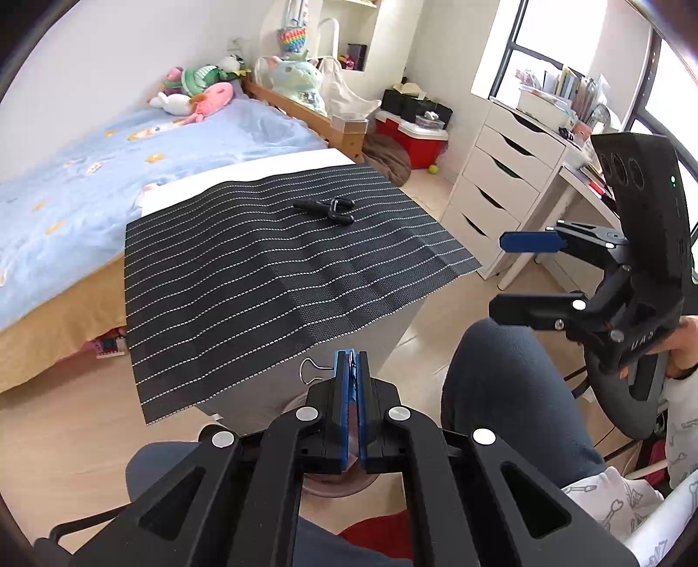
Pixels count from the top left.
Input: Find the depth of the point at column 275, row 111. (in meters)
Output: About 0.716 m
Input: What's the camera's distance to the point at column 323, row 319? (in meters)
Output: About 0.247 m
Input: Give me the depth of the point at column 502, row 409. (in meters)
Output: About 0.245 m
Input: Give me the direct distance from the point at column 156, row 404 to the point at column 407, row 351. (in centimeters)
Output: About 72.3 cm
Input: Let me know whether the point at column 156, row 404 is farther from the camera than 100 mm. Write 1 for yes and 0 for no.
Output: 1
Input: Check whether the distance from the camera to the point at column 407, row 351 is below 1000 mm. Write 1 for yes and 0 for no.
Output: 1
